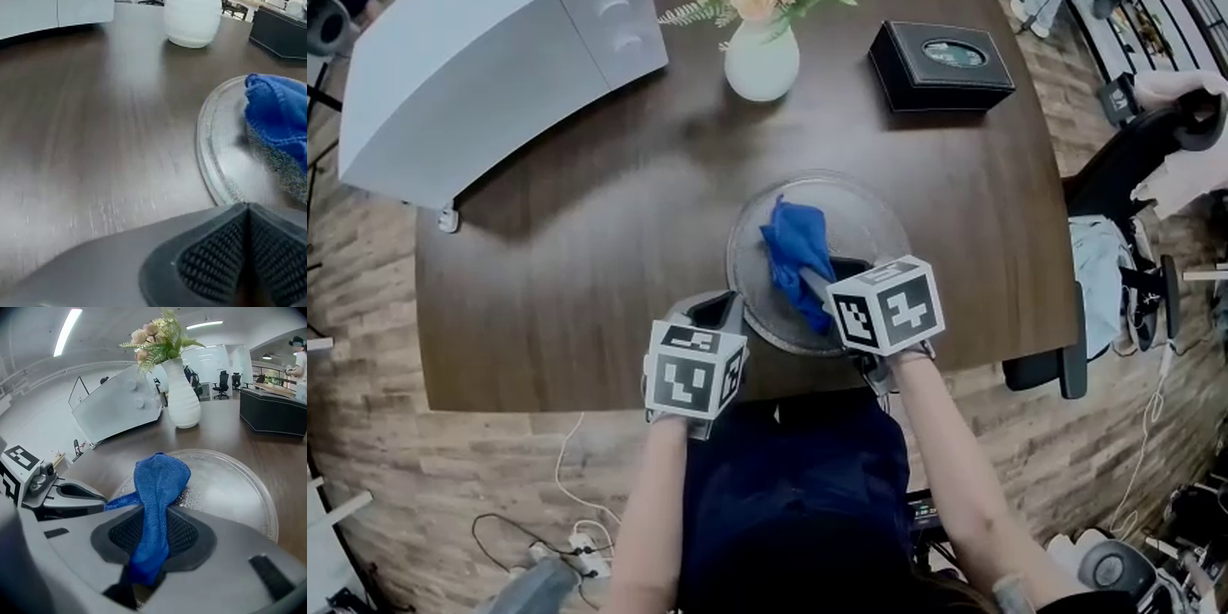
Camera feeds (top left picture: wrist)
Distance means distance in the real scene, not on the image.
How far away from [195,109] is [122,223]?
0.13m

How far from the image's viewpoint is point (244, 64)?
0.885 ft

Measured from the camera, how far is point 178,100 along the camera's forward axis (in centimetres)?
19.8

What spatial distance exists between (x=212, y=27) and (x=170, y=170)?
26.7 cm

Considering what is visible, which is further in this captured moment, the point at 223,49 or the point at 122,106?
the point at 223,49

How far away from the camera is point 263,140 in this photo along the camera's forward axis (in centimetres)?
13.6

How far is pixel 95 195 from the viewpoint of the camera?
0.14 meters

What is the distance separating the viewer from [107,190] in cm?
13.7

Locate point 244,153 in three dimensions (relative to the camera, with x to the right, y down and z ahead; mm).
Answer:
(73, 2, 143)

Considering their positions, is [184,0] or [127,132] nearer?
[127,132]

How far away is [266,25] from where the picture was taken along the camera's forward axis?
30.1 centimetres

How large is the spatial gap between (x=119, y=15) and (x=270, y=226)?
0.52 metres

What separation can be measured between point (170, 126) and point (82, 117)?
0.08m

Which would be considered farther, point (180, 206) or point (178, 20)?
point (178, 20)

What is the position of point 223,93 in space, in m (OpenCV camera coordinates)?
(0.074, -0.067, 0.191)

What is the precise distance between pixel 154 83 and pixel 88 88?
0.242 ft

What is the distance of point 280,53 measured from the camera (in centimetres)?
29.5

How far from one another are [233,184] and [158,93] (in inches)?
5.13

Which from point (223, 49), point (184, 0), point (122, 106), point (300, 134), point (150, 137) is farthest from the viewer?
point (223, 49)

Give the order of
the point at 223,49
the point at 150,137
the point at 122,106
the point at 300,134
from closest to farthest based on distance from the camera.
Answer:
the point at 300,134
the point at 150,137
the point at 122,106
the point at 223,49

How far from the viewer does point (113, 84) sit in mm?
215

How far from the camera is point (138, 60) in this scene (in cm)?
25.5

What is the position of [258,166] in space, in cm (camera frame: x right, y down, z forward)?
(8.0, 1.4, 13.4)
